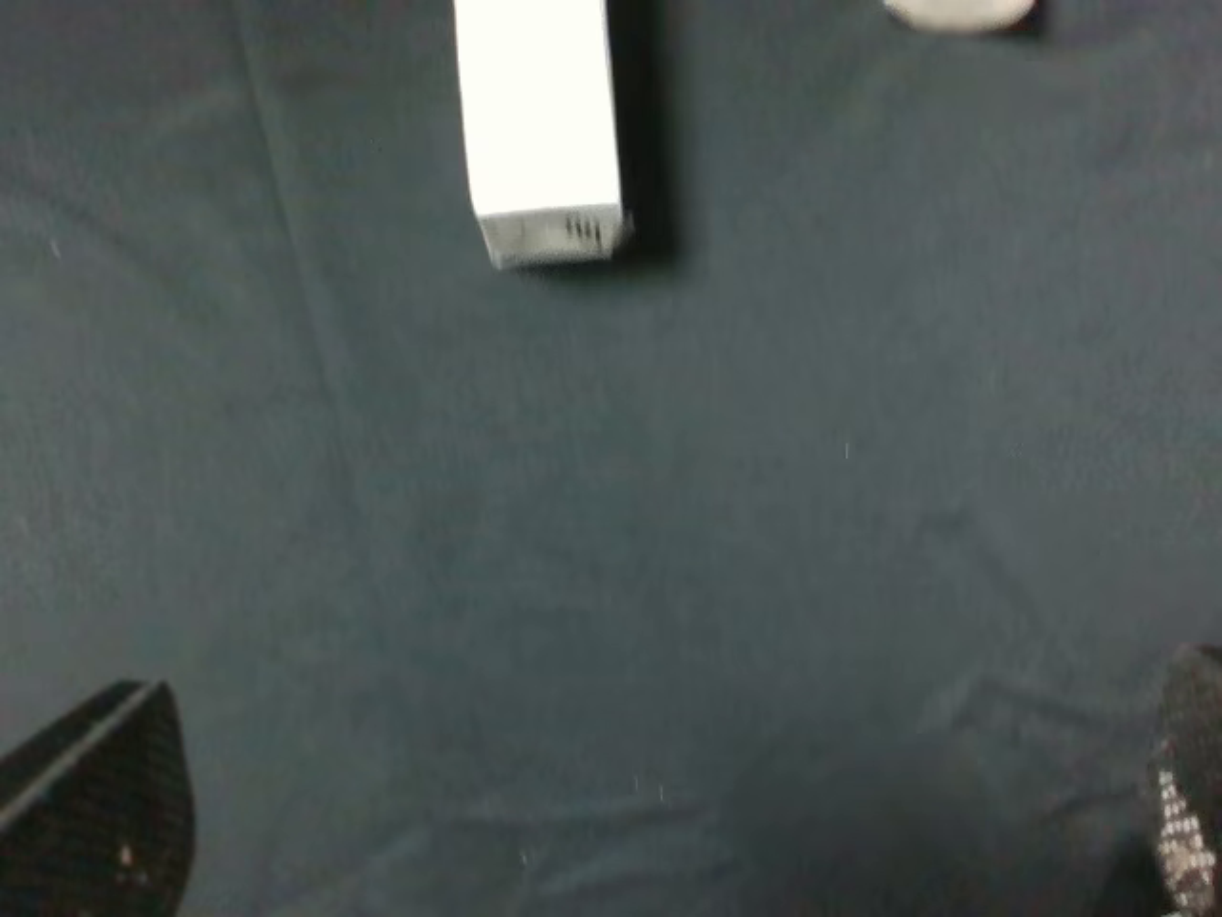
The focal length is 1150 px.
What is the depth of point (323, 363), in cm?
38.0
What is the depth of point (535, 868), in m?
0.365
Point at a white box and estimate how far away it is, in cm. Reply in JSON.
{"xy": [531, 56], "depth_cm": 32.8}
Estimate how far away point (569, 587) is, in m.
0.376
